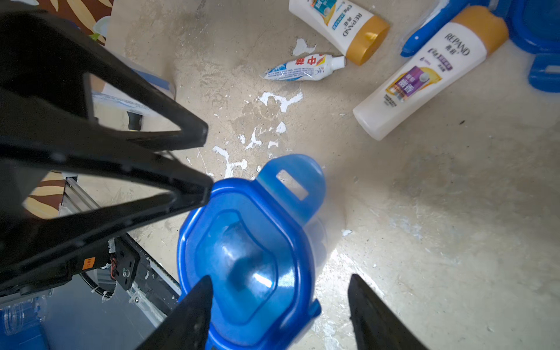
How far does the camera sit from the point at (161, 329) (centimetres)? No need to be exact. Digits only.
6
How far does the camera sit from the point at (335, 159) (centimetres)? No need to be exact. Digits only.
23
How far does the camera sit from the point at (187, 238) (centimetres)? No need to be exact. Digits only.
13
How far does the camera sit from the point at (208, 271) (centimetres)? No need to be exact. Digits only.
13
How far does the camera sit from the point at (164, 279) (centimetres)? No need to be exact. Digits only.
35
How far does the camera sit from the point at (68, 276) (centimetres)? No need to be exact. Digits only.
35
